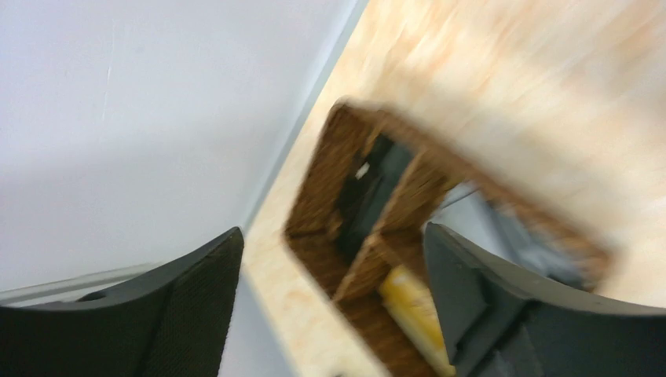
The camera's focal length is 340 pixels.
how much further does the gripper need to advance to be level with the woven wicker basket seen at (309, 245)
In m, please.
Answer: 0.134
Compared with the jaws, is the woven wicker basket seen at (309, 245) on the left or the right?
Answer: left
